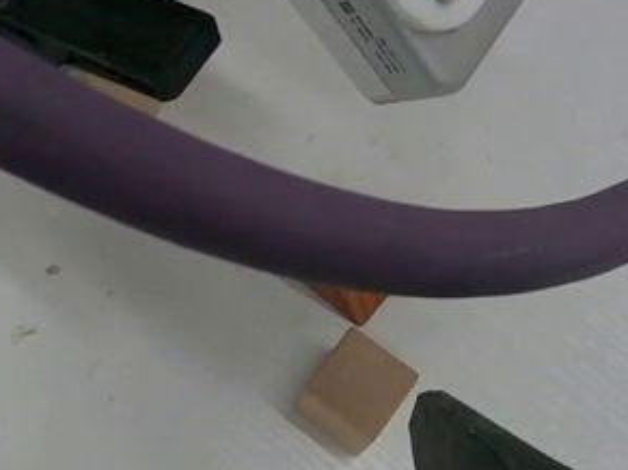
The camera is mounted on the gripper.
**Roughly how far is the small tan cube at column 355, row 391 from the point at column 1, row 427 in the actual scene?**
12.9 cm

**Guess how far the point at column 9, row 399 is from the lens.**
30.3 cm

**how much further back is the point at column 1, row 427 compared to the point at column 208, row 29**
9.4 cm

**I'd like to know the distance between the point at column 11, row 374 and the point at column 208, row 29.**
16.9 cm

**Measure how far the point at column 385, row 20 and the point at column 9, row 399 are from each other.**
20.6 cm

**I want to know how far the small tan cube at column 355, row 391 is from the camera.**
29.3 cm

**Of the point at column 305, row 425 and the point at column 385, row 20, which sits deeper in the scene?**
the point at column 305, row 425

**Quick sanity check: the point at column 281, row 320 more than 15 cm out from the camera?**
yes

